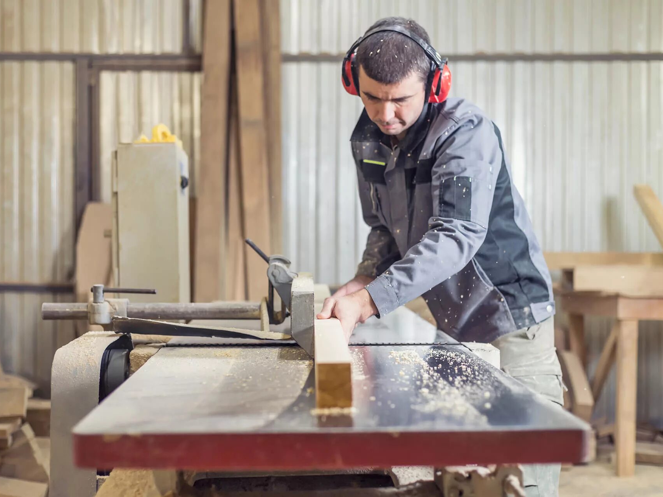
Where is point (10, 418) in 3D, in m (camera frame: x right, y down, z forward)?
(-1.79, 0.95, 2.90)

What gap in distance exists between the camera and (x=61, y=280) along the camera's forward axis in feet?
12.3

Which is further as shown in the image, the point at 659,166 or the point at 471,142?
the point at 659,166

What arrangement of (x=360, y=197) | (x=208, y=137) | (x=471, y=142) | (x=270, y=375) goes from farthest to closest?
(x=208, y=137), (x=360, y=197), (x=471, y=142), (x=270, y=375)

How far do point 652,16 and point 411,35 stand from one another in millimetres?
3231

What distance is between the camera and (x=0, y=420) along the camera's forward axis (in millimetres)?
2881

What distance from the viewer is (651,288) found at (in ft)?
9.40

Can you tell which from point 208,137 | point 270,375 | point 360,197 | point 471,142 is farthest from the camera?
point 208,137

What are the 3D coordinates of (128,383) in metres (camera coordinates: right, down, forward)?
(-0.39, 0.26, 1.01)

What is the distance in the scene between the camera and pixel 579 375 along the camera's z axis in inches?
127

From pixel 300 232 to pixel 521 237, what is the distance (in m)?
2.28

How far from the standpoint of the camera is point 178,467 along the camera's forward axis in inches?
29.5

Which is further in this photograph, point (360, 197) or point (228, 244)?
point (228, 244)

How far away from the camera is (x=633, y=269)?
2853mm

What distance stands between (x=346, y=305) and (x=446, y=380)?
297mm

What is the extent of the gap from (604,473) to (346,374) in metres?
2.86

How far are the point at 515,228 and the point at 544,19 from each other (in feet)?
9.13

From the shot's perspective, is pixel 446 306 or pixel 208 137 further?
pixel 208 137

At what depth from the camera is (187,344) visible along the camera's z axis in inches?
56.4

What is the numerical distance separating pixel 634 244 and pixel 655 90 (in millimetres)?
1089

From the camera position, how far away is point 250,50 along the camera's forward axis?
11.2 feet

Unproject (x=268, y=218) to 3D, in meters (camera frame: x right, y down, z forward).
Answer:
(-0.41, -0.19, 3.38)

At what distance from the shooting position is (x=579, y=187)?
3.75 meters
